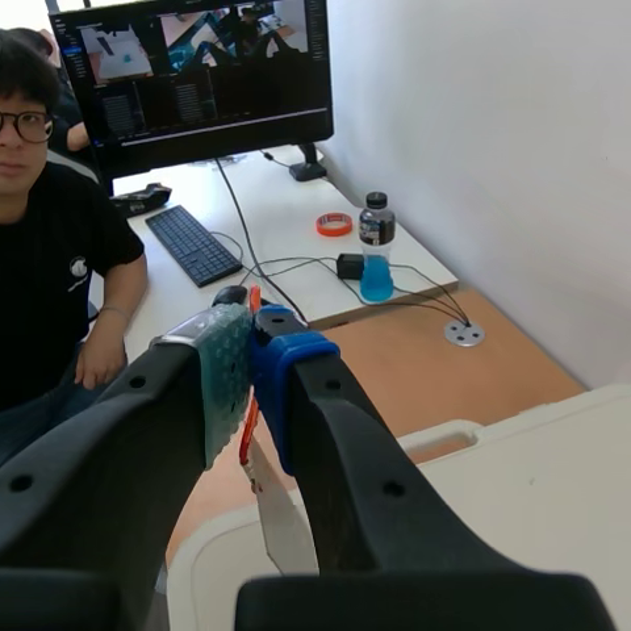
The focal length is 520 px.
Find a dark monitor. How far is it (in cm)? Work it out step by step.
Location: (180, 82)
Edges: (76, 98), (328, 56)
Apparent span = √((328 − 76)² + (98 − 56)²) = 255 px
Physical span ≈ 59.8 cm
Distance = focal length × physical span / apparent span = 520 × 59.8 / 255 = 121.9 cm
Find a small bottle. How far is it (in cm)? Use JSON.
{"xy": [376, 217], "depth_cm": 95.3}
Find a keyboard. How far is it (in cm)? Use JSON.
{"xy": [201, 255], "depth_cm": 124.7}
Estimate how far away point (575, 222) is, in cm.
77.8
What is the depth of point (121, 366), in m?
1.015
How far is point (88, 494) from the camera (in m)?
0.070
